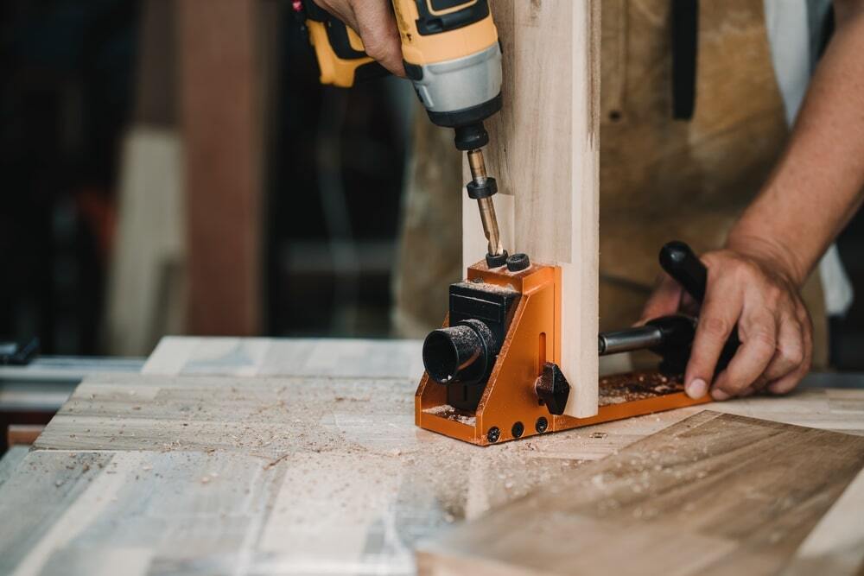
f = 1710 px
**How far is the black rubber grip at 695,287 located from the drill bit at 486,203 in centimetres?**
20 cm

**what depth is the drill bit at
(in centimetres)**
120 cm

**How far from the camera would you say the spot at pixel 686,389 is in centimetres?**
127 cm

